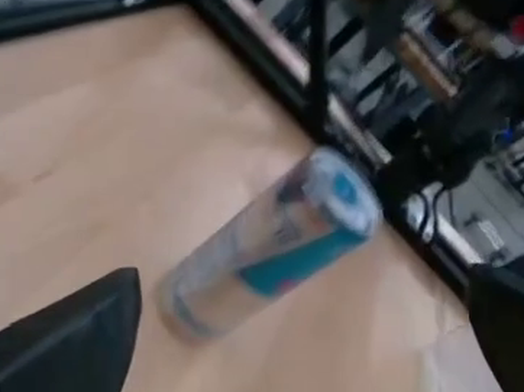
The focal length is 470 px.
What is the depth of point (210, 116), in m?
0.457
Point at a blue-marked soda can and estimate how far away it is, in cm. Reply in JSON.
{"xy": [313, 216], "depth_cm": 22.2}
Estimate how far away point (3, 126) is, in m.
0.284
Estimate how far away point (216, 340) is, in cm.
30.4
